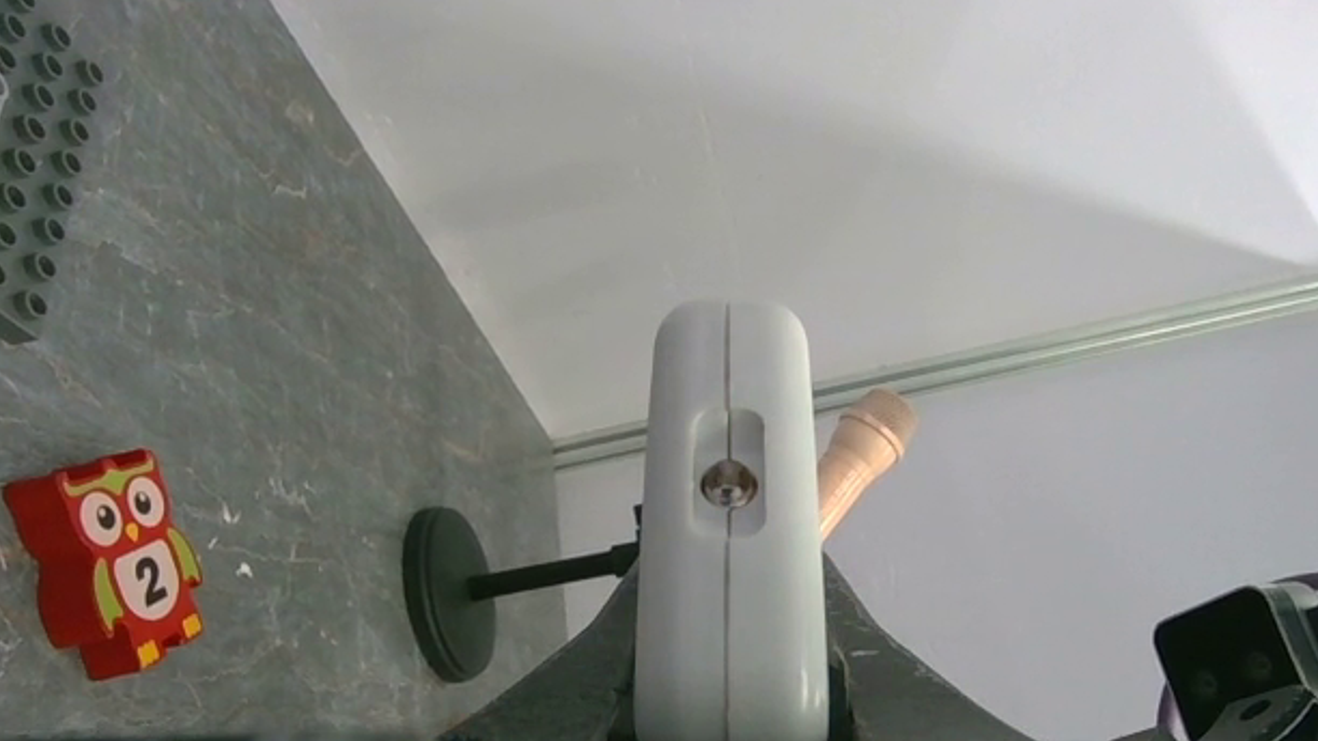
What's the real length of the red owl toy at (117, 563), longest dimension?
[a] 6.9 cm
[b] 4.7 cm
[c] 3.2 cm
a
